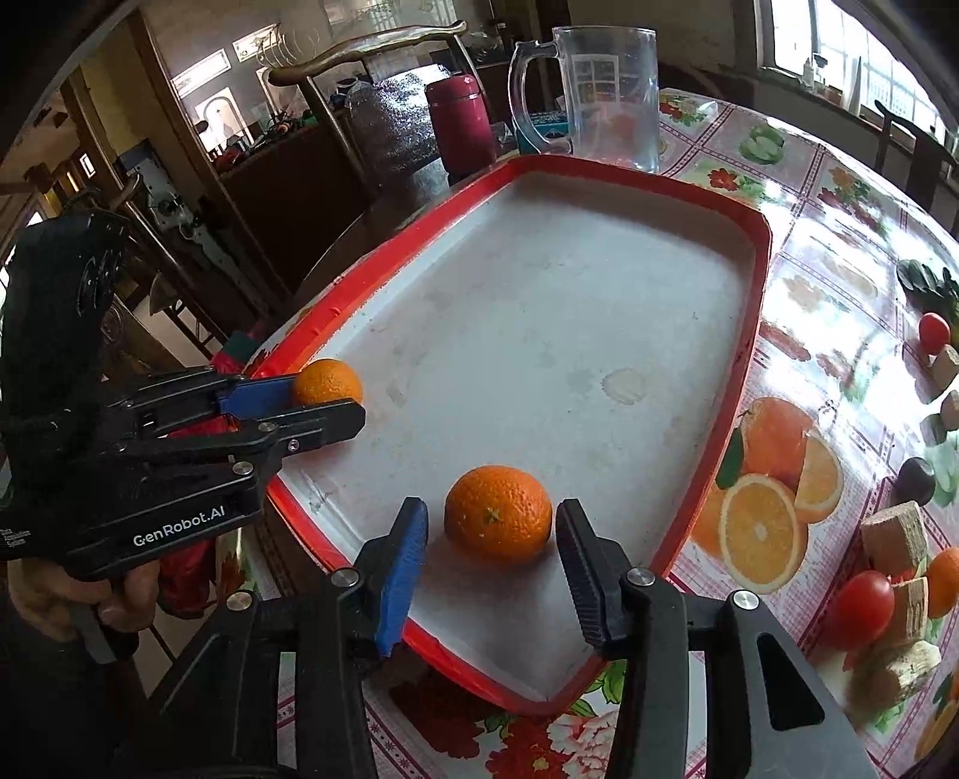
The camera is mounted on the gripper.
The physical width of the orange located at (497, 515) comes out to 3.5 centimetres.
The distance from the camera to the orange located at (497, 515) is 10.9 centimetres.
